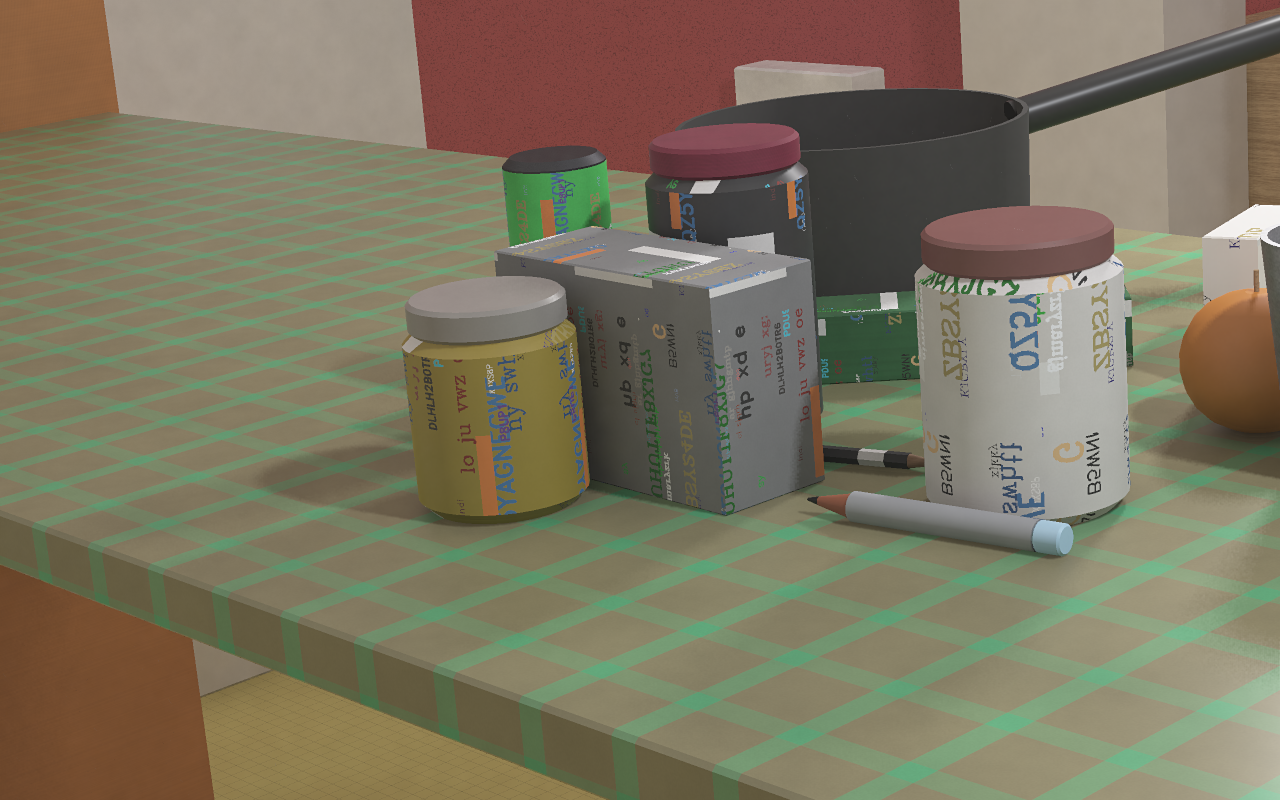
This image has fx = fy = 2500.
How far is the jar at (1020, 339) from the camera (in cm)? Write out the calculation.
Actual size ~ 13.7 cm
Edge pixels: (1017, 206), (1026, 516)
Size in pixels = sqrt((1026 - 1017)**2 + (516 - 206)**2) = 310 px
Depth = focal length * actual size / size in pixels = 2500 * 13.7 / 310 = 110.5 cm
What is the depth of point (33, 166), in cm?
221.9
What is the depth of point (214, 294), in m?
1.646
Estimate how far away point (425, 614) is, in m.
1.023
